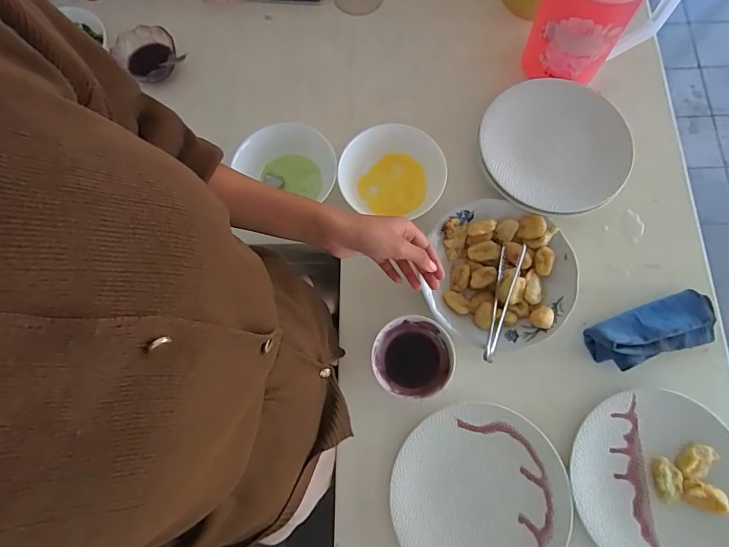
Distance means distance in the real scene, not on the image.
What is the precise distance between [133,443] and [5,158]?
0.141 meters

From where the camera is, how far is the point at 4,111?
19.0 centimetres

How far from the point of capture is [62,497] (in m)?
0.194

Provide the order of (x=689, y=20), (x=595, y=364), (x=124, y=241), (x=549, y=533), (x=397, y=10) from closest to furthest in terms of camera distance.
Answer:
(x=124, y=241) → (x=549, y=533) → (x=595, y=364) → (x=397, y=10) → (x=689, y=20)

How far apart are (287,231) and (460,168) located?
33.7 centimetres

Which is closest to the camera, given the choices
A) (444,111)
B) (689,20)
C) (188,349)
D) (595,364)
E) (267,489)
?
(188,349)

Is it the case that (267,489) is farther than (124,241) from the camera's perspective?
Yes

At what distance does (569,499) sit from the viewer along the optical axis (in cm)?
48.7

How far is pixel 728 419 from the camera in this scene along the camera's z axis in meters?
0.492

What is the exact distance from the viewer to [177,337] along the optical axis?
23.8 cm

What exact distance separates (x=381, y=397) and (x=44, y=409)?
393mm

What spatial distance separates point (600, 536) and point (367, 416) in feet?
0.976

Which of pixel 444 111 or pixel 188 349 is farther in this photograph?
pixel 444 111

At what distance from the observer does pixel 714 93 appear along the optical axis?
1.569m

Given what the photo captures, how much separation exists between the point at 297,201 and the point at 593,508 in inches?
19.00

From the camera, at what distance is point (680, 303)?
523 mm

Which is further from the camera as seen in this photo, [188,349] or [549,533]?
[549,533]

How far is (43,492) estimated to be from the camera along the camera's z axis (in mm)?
190

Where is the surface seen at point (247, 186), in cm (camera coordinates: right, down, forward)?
(-11.5, -8.7, 42.6)

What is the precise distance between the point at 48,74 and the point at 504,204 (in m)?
0.490

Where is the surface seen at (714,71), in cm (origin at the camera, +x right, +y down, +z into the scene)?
(140.2, -80.5, 159.7)

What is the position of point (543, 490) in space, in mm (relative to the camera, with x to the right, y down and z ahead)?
(213, 256, 495)

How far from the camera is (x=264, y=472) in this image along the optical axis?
38.9 centimetres
